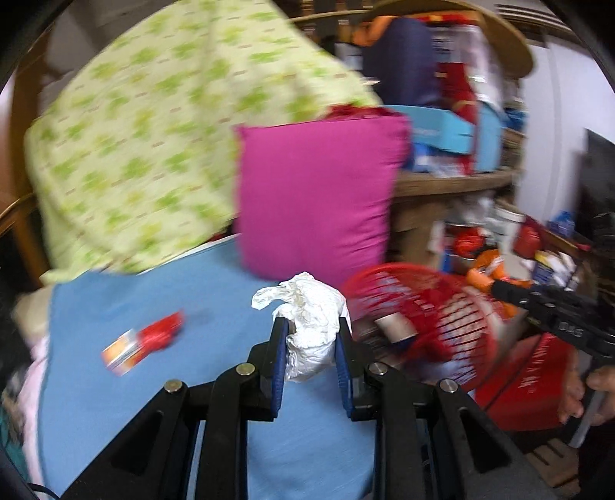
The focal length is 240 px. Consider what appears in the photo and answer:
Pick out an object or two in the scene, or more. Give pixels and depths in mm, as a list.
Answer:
- blue bed (154, 307): 502 mm
- white paper wad (308, 319): 105 mm

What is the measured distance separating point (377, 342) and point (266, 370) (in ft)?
0.888

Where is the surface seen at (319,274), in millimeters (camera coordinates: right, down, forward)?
(25, 23, 477)

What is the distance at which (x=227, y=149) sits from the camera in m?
0.732

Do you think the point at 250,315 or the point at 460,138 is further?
the point at 460,138

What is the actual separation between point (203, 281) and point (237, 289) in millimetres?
115

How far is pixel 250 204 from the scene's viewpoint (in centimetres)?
49.7

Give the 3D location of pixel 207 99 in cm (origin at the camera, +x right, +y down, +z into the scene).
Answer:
(-35.6, -58.8, 64.1)

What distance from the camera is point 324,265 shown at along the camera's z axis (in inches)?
18.07

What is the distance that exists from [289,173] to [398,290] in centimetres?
29.5

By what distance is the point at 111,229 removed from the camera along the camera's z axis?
0.664m

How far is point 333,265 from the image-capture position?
1.479 ft

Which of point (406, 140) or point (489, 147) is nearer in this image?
point (406, 140)

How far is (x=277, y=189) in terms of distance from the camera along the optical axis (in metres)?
0.448

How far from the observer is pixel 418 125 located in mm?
516

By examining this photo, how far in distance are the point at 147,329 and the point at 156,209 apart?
62.0 centimetres

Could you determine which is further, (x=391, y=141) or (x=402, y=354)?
(x=391, y=141)

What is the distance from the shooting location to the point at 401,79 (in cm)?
49.8
